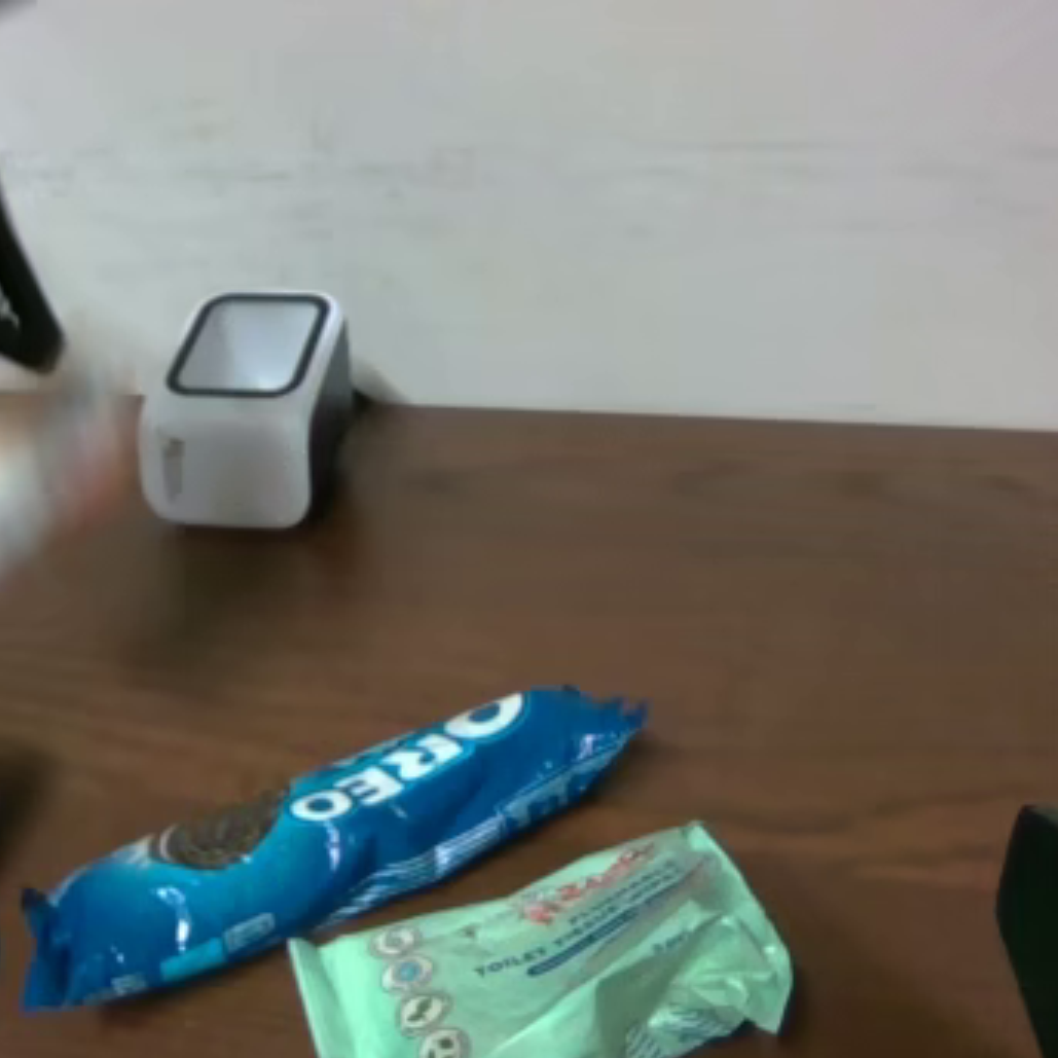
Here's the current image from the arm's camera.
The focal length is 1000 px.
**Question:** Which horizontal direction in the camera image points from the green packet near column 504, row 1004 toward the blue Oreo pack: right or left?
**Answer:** left

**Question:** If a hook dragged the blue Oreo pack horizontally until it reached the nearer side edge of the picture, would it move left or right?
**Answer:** left

